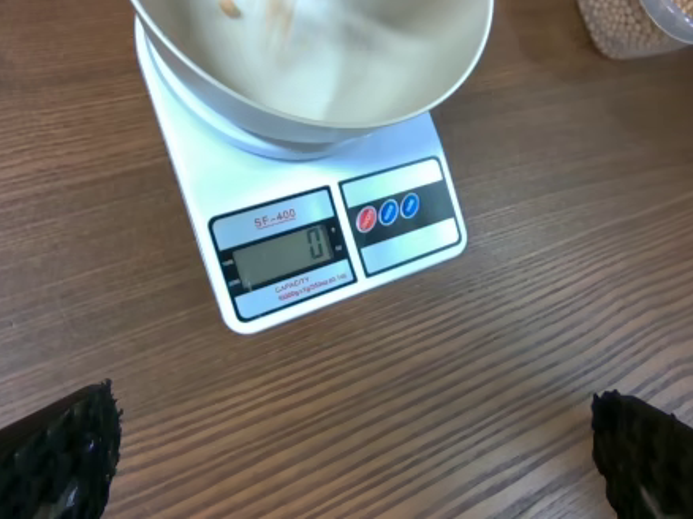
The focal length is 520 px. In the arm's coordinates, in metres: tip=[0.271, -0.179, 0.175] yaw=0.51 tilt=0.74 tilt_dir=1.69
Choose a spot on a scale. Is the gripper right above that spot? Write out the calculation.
Scale: at (257, 312)
Going straight down, the gripper lands at: (246, 372)
Gap right in the picture: about 0.001 m
Gap up in the picture: about 0.030 m
Picture right, in the arm's axes = (cos(yaw), sin(yaw)) = (cos(0.51), sin(0.51)) = (0.873, 0.488)
Picture up, in the arm's axes = (-sin(yaw), cos(yaw)) = (-0.488, 0.873)
Move = gap right * picture right + gap up * picture up = 0.001 * (0.873, 0.488) + 0.030 * (-0.488, 0.873) = (-0.014, 0.027) m
New position = tip + move = (0.271, -0.179) + (-0.014, 0.027) = (0.257, -0.152) m
Distance to move = sqrt((-0.014)^2 + 0.027^2) = 0.030 m
Lined up (within 0.02 m)? 0.030 >= 0.02, so no
